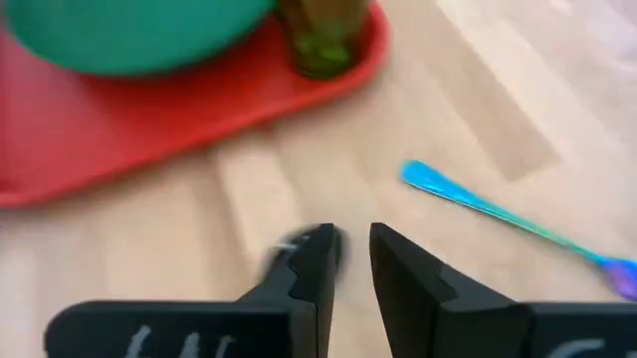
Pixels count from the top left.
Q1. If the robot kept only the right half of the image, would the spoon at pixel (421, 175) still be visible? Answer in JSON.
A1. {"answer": "yes"}

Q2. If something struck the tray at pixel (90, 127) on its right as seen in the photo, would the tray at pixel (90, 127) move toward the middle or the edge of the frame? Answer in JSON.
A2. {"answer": "the edge"}

